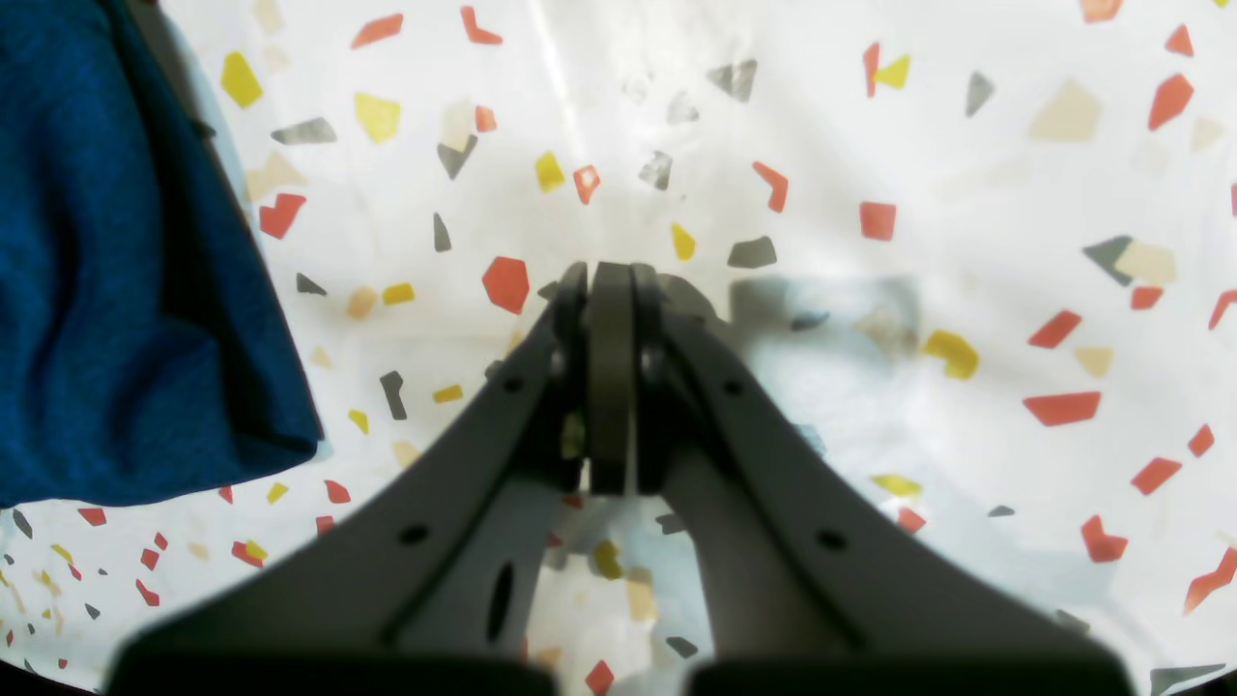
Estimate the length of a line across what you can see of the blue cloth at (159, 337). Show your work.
Real size ≈ 12.7 cm
Endpoints: (159, 72), (159, 500)
Size in pixels = 500 − 72 = 428 px
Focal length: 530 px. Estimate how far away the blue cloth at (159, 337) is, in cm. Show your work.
Distance = focal length × real size ÷ size in pixels = 530 × 12.7 ÷ 428 = 15.7 cm
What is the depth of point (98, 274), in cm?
14.4
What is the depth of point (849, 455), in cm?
13.0
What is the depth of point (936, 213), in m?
0.111
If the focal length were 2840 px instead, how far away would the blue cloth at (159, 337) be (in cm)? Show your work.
Distance = focal length × real size ÷ size in pixels = 2840 × 12.7 ÷ 428 = 84.3 cm
